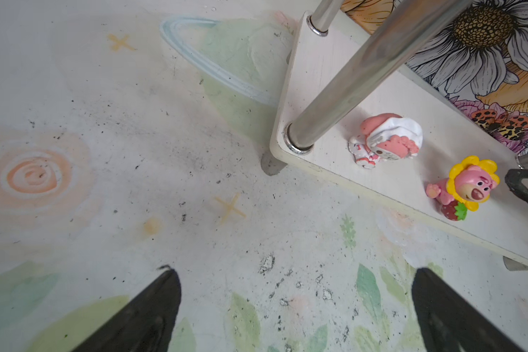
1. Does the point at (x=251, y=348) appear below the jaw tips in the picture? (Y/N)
Y.
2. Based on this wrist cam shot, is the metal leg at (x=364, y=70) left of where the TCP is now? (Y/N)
N
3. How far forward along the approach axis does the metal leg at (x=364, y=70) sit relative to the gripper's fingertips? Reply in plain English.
The fingertips would draw even with the metal leg at (x=364, y=70) after a forward move of 3.1 in.
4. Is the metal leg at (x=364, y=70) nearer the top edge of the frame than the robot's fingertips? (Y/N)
Y.
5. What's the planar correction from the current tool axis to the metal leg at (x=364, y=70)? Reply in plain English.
In the gripper's frame, pointing the fingers straight at the metal leg at (x=364, y=70) calls for a shift of 1.5 in right and 2.5 in up.
